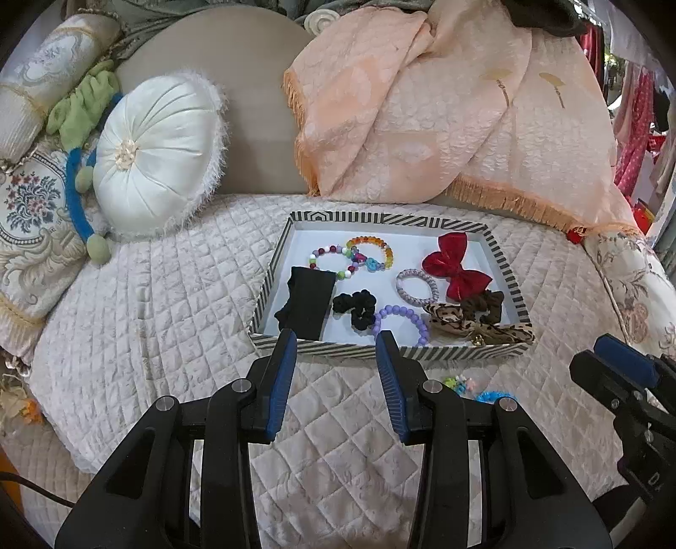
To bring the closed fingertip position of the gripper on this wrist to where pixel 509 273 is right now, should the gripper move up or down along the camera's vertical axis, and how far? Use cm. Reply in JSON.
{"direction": "up", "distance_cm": 4.0}

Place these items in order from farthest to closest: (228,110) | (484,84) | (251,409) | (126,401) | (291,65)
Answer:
(228,110)
(291,65)
(484,84)
(126,401)
(251,409)

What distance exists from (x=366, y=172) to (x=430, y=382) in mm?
451

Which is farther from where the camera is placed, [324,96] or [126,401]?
[324,96]

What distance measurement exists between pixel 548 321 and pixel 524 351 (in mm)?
80

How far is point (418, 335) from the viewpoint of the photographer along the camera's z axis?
285mm

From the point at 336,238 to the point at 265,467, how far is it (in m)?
0.327

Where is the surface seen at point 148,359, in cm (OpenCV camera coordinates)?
(-23.8, 10.5, 25.9)

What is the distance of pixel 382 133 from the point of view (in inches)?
16.40

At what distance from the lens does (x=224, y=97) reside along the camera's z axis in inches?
15.96

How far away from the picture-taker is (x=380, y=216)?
0.394 meters

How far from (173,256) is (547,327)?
614 mm

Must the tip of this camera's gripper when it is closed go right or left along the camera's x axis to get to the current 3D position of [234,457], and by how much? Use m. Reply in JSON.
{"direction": "left", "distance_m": 0.025}

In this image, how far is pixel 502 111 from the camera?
322mm

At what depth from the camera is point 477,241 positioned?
15.65 inches

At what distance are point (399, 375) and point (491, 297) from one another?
10.02 inches

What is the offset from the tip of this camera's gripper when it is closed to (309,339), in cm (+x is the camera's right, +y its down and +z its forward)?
(-2.6, 2.9, 13.0)

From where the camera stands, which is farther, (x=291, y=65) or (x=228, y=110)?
(x=228, y=110)

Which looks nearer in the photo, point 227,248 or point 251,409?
point 251,409

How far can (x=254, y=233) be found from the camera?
43.3 centimetres

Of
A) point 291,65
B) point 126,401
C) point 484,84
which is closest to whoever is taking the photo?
point 126,401

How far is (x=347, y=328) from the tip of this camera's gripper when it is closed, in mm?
168

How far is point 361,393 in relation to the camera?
0.244 metres

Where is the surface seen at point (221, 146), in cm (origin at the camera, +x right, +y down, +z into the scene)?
(-21.5, -24.8, 41.7)

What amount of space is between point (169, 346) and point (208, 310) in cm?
7.5

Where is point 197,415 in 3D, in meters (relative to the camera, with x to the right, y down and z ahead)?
(-0.044, 0.044, 0.067)

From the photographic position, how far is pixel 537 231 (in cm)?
42.9
